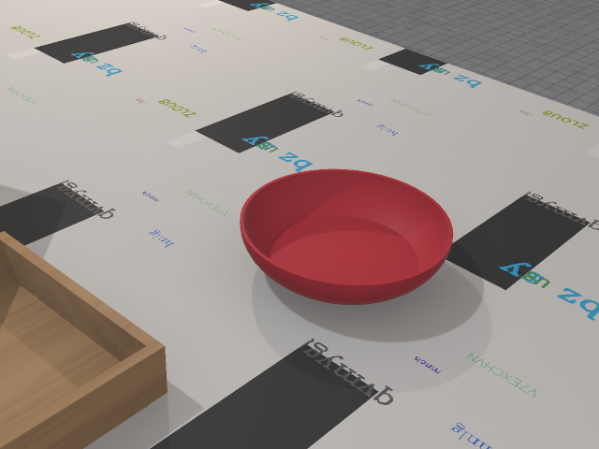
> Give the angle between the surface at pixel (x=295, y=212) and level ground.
43 deg
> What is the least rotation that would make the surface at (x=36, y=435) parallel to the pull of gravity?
0 deg
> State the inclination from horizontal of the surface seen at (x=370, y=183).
76 deg
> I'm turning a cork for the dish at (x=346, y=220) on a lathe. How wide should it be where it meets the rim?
4 inches
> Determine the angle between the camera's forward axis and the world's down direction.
57 deg
